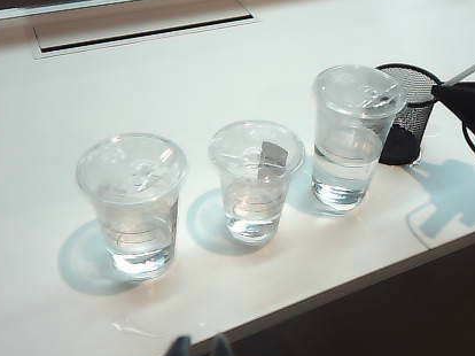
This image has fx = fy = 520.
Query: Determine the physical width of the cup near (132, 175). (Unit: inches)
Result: About 3.2 in.
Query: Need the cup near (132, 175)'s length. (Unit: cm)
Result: Roughly 13.6 cm at its longest.
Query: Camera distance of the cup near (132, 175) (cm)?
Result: The depth is 45.7 cm.
